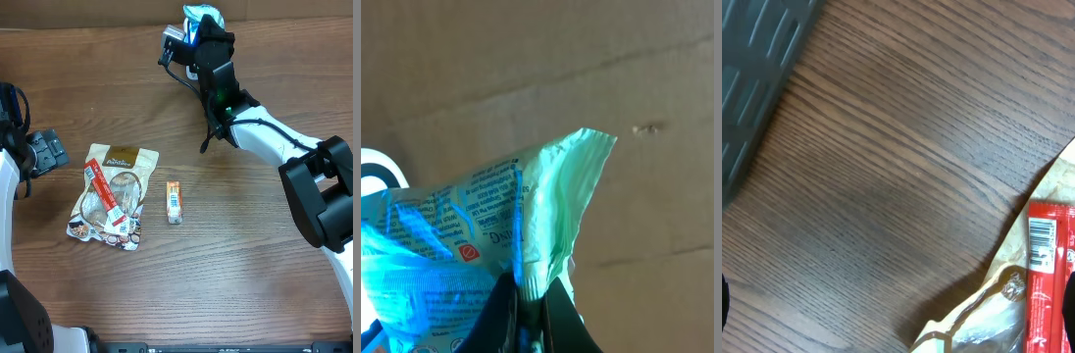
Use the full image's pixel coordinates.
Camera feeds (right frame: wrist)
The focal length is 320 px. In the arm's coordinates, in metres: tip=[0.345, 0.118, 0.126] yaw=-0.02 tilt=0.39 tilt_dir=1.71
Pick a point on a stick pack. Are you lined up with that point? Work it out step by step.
Stick pack: at (1053, 270)
Spot straight below the gripper: (902, 212)
Offset right in the image: about 0.094 m
Offset up in the image: about -0.028 m
Image right, in the arm's axes = (cos(yaw), sin(yaw)) = (cos(-0.02), sin(-0.02)) = (1.000, -0.020)
Image up, in the arm's axes = (-sin(yaw), cos(yaw)) = (0.020, 1.000)
Move = offset right * image right + offset up * image up = 0.094 * (1.000, -0.020) + (-0.028) * (0.020, 1.000) = (0.093, -0.030) m
Goal = tip + move = (0.345, 0.118) + (0.093, -0.030) = (0.438, 0.088) m
Distance to move = sqrt(0.093^2 + (-0.030)^2) = 0.098 m
Lined up (within 0.02 m)? 0.098 >= 0.02, so no
